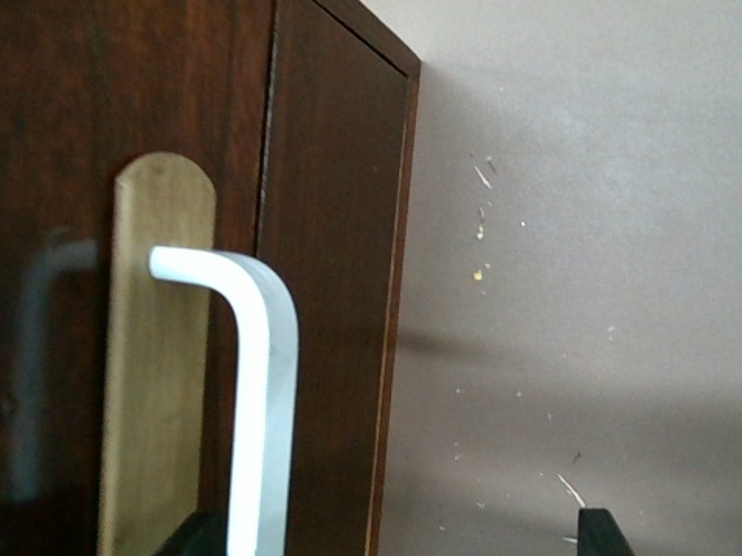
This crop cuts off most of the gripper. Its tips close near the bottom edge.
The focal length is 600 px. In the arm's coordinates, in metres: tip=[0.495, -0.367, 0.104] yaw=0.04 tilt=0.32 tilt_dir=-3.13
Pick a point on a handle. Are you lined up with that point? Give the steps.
Handle: at (260, 302)
Going straight down, the gripper lands at: (497, 418)
Error right in the picture ≈ -0.011 m
Error up in the picture ≈ 0.066 m
Picture right, in the arm's axes = (cos(yaw), sin(yaw)) = (cos(0.04), sin(0.04)) = (0.999, 0.040)
Picture up, in the arm's axes = (-sin(yaw), cos(yaw)) = (-0.040, 0.999)
Move = error right · picture right + error up · picture up = -0.011 · (0.999, 0.040) + 0.066 · (-0.040, 0.999) = (-0.014, 0.065) m
New position = tip + move = (0.495, -0.367) + (-0.014, 0.065) = (0.481, -0.302) m
Length of the move = √((-0.014)² + 0.065²) = 0.066 m
Lined up (within 0.02 m)? 0.066 ≥ 0.02, so no
